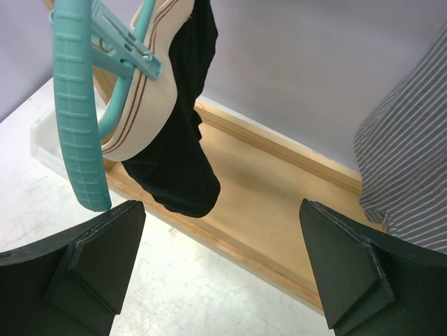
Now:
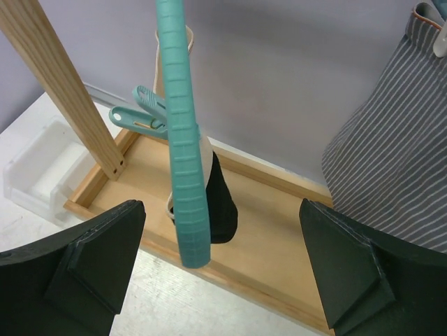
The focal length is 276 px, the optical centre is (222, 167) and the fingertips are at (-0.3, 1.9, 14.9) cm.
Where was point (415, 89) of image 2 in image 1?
out of view
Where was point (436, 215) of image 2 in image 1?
out of view
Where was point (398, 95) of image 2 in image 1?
out of view
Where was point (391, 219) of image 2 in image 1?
[431, 202]
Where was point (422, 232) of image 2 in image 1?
out of view
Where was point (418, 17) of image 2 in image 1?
out of view
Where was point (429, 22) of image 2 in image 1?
out of view
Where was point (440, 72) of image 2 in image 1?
out of view
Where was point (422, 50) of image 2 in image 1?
out of view
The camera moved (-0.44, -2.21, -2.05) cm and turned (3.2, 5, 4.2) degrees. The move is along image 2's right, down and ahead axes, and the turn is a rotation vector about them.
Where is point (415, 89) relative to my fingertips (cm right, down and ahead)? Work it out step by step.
Match in image 1: out of view, so can't triangulate
Depth by eye: about 25.4 cm
Right of the camera: about 18.1 cm
Down from the camera: about -7.3 cm
From the fingertips = (right, down, depth) - fingertips = (18.1, -7.3, 25.4) - (-0.3, 1.9, 14.9) = (18.4, -9.2, 10.5) cm
Is that point where the fingertips would close? no
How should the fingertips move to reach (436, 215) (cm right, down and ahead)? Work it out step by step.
Match in image 1: out of view, so can't triangulate
Depth by eye: about 24.6 cm
Right of the camera: about 19.4 cm
Down from the camera: about 4.4 cm
From the fingertips = (right, down, depth) - fingertips = (19.4, 4.4, 24.6) - (-0.3, 1.9, 14.9) = (19.7, 2.5, 9.7) cm
Is that point where the fingertips would close? no
